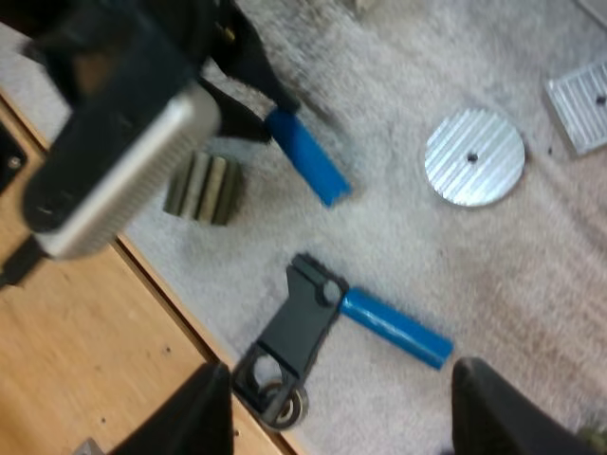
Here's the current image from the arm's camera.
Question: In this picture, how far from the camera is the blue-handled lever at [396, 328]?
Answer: 31.7 centimetres.

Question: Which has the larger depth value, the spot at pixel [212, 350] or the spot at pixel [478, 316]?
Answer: The spot at pixel [212, 350].

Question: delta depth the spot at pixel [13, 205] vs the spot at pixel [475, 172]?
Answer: 12.8 centimetres.

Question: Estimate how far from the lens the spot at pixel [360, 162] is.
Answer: 34.3 centimetres.

